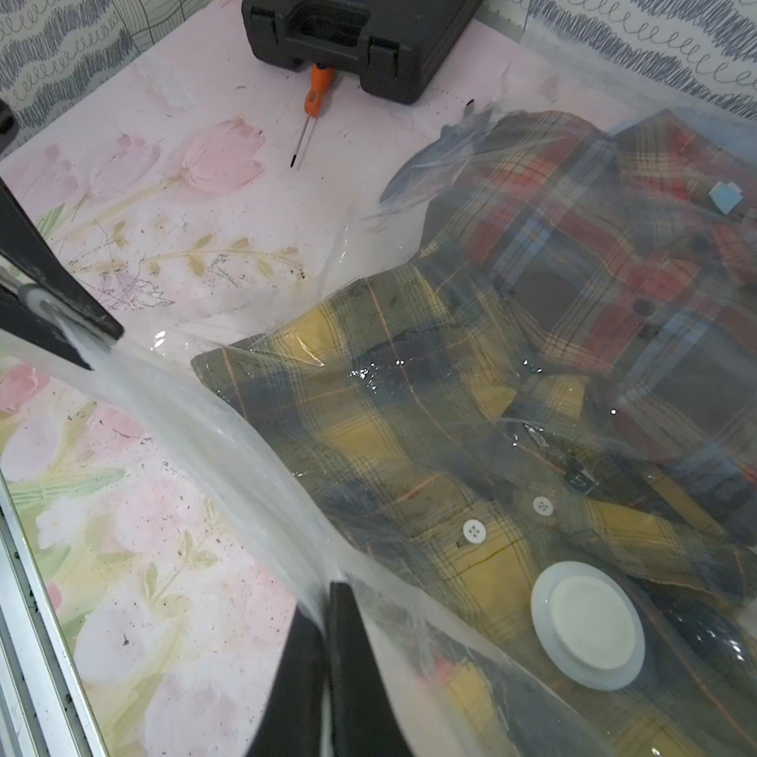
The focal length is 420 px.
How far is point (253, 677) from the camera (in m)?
0.321
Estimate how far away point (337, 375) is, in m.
0.348
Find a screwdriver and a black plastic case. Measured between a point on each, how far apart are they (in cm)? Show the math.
Screwdriver: at (323, 74), depth ≈ 49.0 cm
Black plastic case: at (386, 40), depth ≈ 42.3 cm
Gap across the image ≈ 6.3 cm
Depth gap = 49.0 - 42.3 = 6.7 cm
Distance = √(gap across the image² + depth gap²) = √(6.3² + 6.7²) = 9.2 cm
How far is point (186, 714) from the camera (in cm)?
32.1
